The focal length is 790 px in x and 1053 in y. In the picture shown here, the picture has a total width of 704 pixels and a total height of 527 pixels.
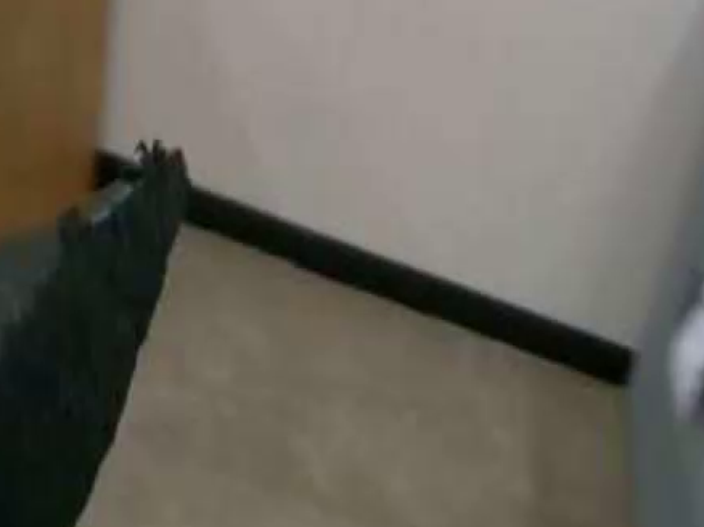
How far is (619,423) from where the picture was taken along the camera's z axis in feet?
3.655

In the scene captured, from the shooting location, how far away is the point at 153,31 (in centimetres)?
114.6

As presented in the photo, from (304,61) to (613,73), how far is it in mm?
427

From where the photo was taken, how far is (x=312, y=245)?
1.196 meters

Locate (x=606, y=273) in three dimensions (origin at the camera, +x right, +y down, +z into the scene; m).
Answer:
(0.373, 0.012, 1.122)

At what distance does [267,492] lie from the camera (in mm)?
898

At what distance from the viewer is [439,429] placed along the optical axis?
1028 mm

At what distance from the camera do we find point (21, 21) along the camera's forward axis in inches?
36.99

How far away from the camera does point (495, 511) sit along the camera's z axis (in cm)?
95.0

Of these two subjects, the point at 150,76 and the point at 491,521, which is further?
the point at 150,76

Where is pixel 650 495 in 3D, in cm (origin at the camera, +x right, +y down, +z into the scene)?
(33.7, 19.6, 87.3)

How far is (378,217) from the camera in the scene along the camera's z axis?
3.829 feet

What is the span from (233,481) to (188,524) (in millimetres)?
68

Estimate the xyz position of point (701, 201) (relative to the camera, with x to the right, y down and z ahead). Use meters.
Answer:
(0.448, -0.059, 0.964)

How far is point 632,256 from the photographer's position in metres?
1.104

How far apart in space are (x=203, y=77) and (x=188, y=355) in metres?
0.314

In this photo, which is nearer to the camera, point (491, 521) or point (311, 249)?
point (491, 521)

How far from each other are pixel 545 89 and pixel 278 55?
1.230 ft

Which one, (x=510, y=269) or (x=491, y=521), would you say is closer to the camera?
(x=491, y=521)

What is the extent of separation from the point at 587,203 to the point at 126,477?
0.651 m

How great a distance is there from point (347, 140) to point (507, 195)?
0.774ft
